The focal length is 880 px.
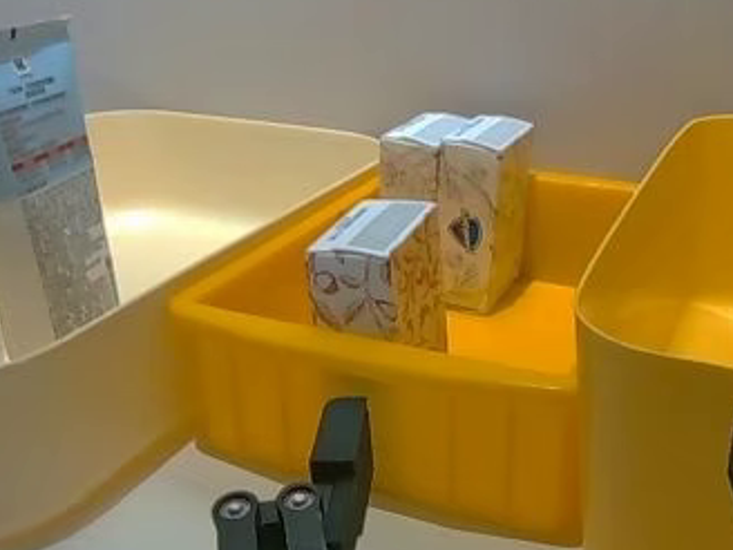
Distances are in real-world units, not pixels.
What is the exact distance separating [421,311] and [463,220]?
0.13 metres

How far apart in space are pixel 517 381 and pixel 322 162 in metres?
0.33

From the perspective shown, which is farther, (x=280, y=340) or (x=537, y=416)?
(x=280, y=340)

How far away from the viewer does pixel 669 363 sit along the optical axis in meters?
0.22

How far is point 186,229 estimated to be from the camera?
0.65 m

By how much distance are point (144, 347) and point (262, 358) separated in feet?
0.17

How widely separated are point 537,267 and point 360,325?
0.23 metres

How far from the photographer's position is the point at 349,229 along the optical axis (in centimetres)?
35.6

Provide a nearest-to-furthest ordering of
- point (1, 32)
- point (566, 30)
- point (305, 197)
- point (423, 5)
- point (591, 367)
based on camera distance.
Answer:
1. point (591, 367)
2. point (1, 32)
3. point (566, 30)
4. point (423, 5)
5. point (305, 197)

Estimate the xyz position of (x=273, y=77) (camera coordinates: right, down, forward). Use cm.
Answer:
(-6.1, -13.4, 60.5)

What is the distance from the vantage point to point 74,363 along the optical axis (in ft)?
1.11

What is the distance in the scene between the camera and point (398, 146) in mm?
482

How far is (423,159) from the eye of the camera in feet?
1.57

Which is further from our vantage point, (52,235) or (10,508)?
(52,235)

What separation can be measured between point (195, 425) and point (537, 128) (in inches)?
10.44

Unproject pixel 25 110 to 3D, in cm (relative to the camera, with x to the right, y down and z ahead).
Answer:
(-13.7, -6.7, 37.8)

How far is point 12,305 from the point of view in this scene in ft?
1.31

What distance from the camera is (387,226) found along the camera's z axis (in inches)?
13.84

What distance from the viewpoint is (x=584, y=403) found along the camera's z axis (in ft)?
0.85

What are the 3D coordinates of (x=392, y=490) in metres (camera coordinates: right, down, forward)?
(0.011, 0.088, 0.361)

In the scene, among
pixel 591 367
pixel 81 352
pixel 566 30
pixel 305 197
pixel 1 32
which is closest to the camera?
pixel 591 367

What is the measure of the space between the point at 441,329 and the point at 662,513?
6.40 inches

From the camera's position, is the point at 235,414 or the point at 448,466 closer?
the point at 448,466
